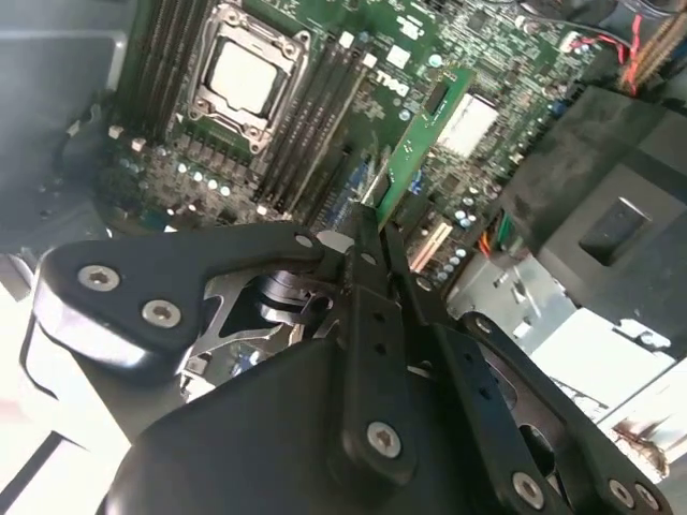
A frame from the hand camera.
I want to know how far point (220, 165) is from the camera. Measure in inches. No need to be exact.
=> Around 14in.
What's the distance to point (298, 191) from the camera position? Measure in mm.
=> Around 360mm.
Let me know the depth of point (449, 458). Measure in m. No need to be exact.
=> Around 0.08m.
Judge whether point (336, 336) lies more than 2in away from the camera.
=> Yep.
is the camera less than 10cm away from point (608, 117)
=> Nope.
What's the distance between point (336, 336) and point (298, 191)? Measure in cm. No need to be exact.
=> Around 28cm.
